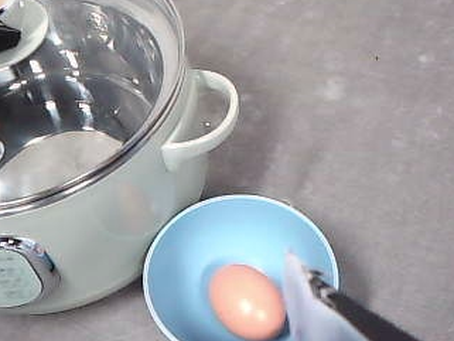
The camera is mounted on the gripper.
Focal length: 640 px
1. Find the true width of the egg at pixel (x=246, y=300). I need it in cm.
Around 5.6 centimetres.
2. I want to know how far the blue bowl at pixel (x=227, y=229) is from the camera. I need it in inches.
Around 17.3 inches.
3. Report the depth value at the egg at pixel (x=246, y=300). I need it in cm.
Around 40.1 centimetres.
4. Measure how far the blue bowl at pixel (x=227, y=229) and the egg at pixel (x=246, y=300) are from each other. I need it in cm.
Around 5.5 centimetres.
